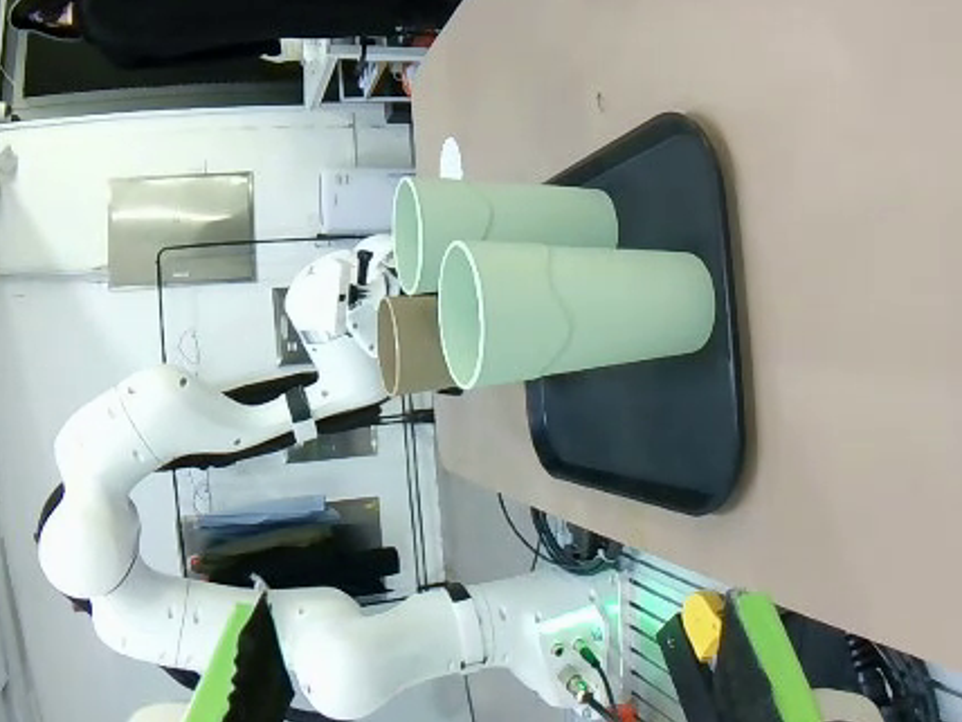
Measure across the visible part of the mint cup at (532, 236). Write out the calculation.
Actual size ≈ 16.9 cm
Opposite edges: (394, 236), (616, 236)
Apparent size = 616 - 394 = 222 px
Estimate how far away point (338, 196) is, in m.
4.243
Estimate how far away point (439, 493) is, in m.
4.414
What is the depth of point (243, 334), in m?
4.134
